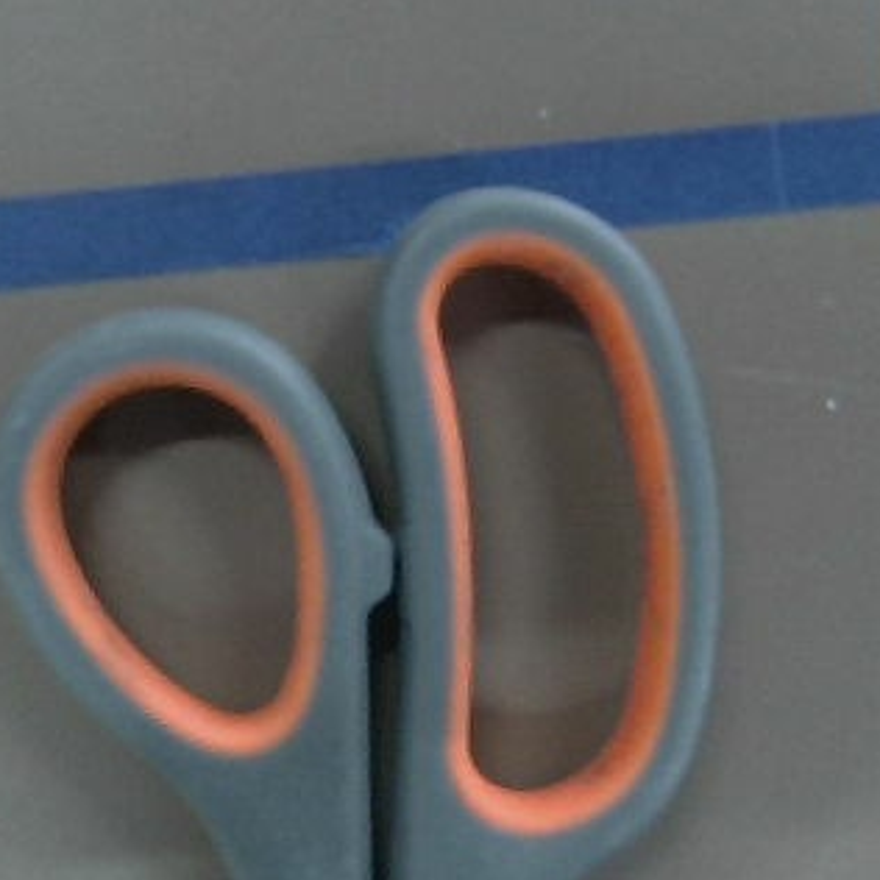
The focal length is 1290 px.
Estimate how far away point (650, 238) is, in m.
0.144
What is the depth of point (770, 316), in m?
0.146
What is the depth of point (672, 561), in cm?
14.2
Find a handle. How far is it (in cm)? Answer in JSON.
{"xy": [485, 856], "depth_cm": 14.3}
